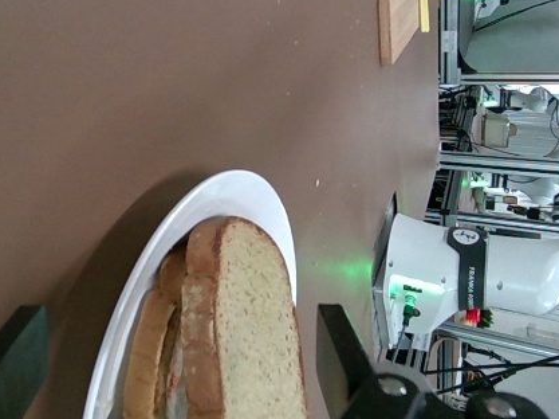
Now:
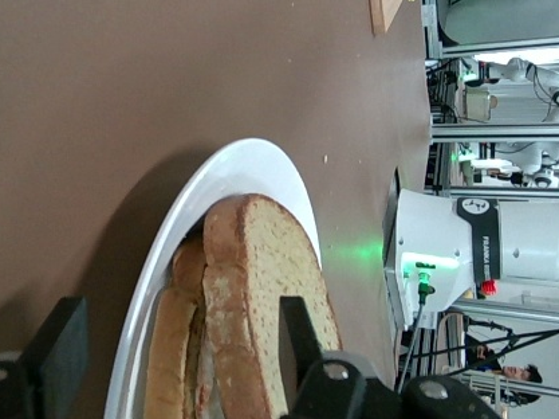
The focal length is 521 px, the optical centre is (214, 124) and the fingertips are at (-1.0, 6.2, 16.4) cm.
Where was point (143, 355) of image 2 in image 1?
[128, 342]
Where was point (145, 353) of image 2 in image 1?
[130, 341]
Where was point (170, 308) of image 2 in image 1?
[154, 306]
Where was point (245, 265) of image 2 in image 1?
[218, 277]
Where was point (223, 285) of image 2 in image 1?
[197, 292]
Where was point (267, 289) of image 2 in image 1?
[235, 298]
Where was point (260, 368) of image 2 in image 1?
[219, 362]
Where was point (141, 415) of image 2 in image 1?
[122, 390]
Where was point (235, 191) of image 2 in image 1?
[220, 212]
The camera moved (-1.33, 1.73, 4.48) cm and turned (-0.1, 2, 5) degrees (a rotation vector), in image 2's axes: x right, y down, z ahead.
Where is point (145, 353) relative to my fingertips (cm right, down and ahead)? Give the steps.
Same point in image 1: (130, 341)
Lens distortion: small, but there's too little parallax to triangulate reliably
Estimated depth ≈ 21.1 cm
Right of the camera = (x − centre x) × depth / focal length = (145 − 214) × 21.1 / 521 = -2.8 cm
Down from the camera = (y − centre y) × depth / focal length = (353 − 124) × 21.1 / 521 = 9.3 cm
From the fingertips = (right, down, depth) − fingertips = (-2.8, 9.3, 21.1) − (-1.0, 6.2, 16.4) = (-1.8, 3.1, 4.7) cm
Between the fingers? no
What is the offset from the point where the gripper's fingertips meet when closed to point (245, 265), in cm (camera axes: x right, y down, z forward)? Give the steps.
Same point in image 1: (218, 277)
Lens distortion: small
Without the rotation = (218, 277) rotated by (0.1, -2, -5) degrees = (213, 276)
Disparity in x = 213 − 245 = -32 px
Pixels from centre = 213 − 214 = -1 px
Depth = (focal length × move right − pixels from centre × move ahead) / disparity = (521 × (-1.33) − (-1) × 4.48) / (-32) = (-692.93 − (-4.48)) / (-32) = -688.45 / (-32) = 21.5 cm
Right of the camera = (x − centre x) × depth / focal length = (245 − 214) × 21.5 / 521 = 1.3 cm
Down from the camera = (y − centre y) × depth / focal length = (265 − 124) × 21.5 / 521 = 5.8 cm
From the fingertips = (right, down, depth) − fingertips = (1.3, 5.8, 21.5) − (-1.0, 6.2, 16.4) = (2.3, -0.4, 5.1) cm
Between the fingers? no
